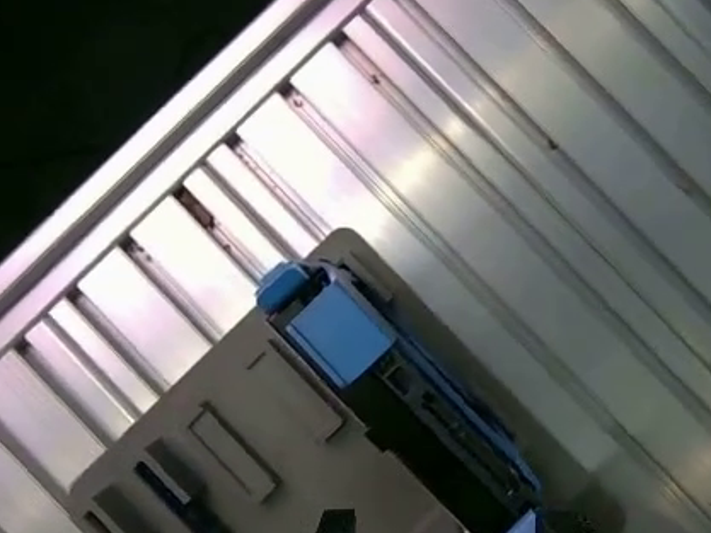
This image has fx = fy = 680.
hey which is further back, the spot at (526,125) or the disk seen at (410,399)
the spot at (526,125)
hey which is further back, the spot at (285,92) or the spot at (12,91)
the spot at (12,91)
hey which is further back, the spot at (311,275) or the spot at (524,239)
the spot at (524,239)
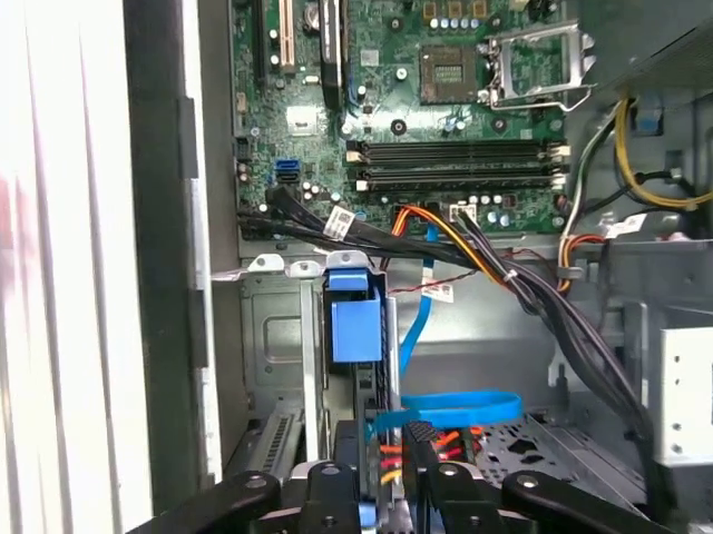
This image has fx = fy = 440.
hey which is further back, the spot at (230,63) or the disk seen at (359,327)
the spot at (230,63)
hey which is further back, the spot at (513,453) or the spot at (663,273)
the spot at (513,453)
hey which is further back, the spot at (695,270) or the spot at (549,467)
the spot at (549,467)
